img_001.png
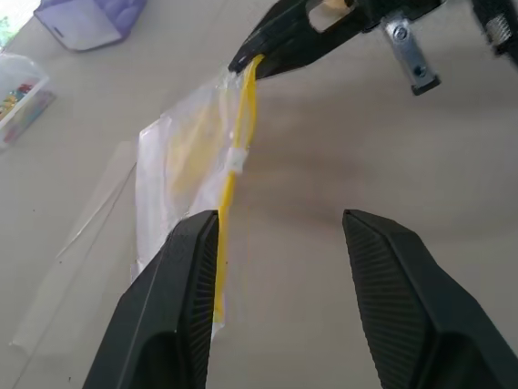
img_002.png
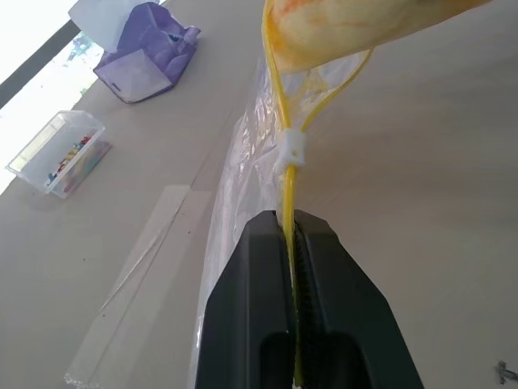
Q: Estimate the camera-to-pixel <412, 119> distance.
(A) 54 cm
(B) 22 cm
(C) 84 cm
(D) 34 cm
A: (B)
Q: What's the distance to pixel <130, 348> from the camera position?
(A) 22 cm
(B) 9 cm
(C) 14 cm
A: (A)
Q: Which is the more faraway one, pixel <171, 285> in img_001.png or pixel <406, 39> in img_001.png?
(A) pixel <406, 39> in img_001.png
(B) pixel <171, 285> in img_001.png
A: (A)
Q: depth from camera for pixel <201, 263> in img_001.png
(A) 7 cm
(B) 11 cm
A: (A)
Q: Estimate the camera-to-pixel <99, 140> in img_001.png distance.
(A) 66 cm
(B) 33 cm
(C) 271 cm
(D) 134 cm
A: (B)
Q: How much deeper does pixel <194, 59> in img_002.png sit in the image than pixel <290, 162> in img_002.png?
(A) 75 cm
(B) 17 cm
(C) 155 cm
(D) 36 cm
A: (D)
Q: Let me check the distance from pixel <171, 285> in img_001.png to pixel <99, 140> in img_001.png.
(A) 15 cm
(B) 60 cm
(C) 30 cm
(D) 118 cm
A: (C)
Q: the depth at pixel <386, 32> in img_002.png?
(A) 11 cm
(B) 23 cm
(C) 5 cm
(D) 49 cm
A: (A)
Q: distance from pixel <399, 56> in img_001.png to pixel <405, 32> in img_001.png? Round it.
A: 1 cm
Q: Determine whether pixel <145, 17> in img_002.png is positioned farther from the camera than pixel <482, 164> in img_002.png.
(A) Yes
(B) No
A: (A)
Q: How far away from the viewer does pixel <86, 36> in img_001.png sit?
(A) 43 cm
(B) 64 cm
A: (A)
